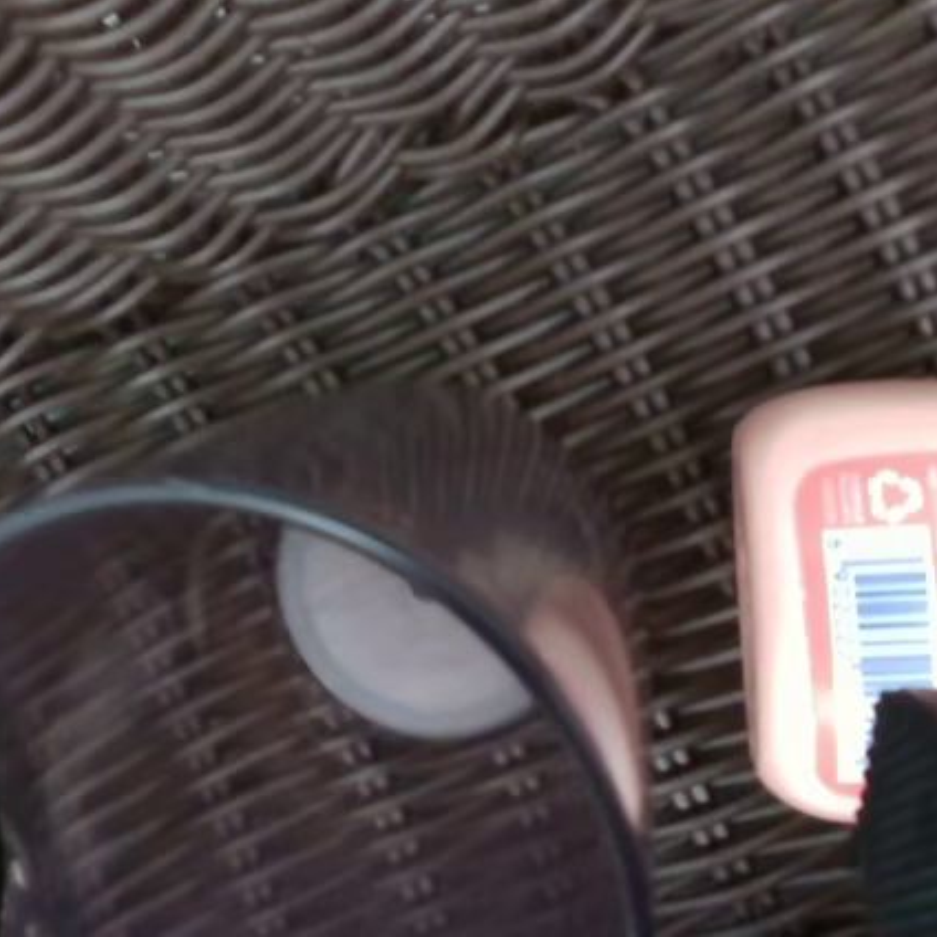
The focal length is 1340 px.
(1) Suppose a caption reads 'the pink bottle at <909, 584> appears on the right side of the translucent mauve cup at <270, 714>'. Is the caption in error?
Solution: no
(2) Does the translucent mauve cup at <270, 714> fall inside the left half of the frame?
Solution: yes
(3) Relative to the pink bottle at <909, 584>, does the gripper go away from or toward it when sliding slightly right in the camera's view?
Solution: toward
